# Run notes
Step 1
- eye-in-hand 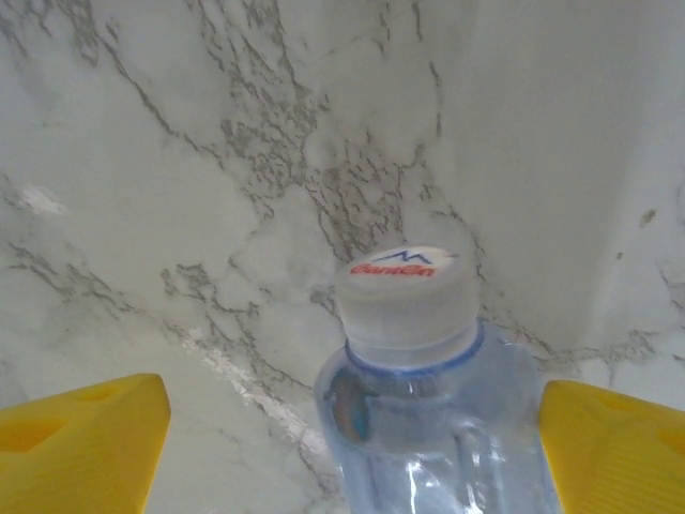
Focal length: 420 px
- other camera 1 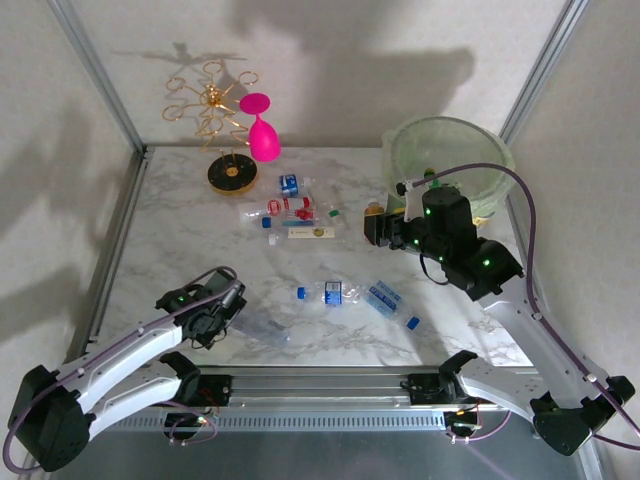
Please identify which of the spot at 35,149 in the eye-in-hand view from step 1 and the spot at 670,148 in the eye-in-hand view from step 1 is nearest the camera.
the spot at 35,149 in the eye-in-hand view from step 1
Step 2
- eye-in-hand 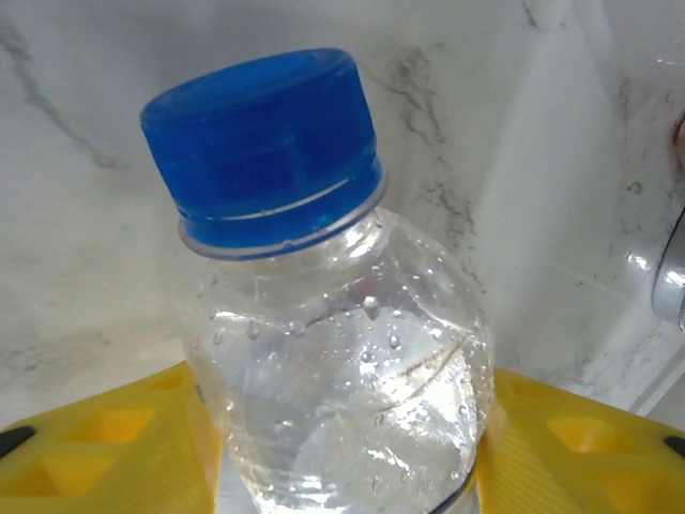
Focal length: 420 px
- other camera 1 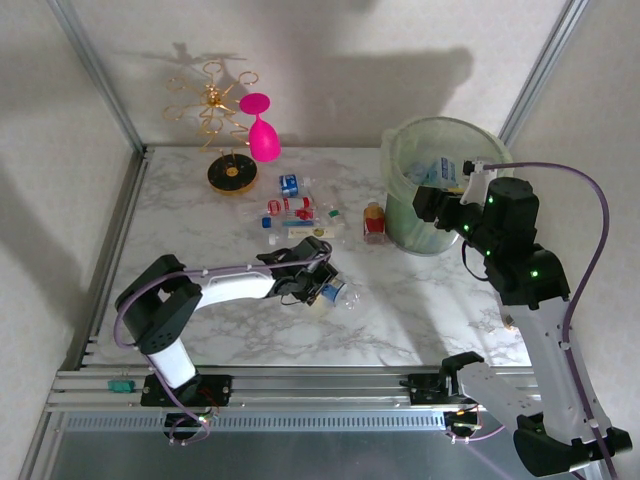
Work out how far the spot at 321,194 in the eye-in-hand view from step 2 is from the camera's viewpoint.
2.6 inches
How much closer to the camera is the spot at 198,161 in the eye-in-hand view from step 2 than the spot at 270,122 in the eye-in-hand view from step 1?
1.8 inches
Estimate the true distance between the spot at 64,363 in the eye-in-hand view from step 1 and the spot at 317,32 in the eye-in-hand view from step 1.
4.3 inches
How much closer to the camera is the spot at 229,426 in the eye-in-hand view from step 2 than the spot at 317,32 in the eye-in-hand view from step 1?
1.2 inches
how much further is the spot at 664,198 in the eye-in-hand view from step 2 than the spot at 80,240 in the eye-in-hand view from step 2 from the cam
5.1 inches
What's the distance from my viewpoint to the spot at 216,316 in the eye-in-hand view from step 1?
4.6 inches
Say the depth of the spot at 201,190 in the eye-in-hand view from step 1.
4.2 inches
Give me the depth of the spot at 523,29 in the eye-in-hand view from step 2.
4.2 inches
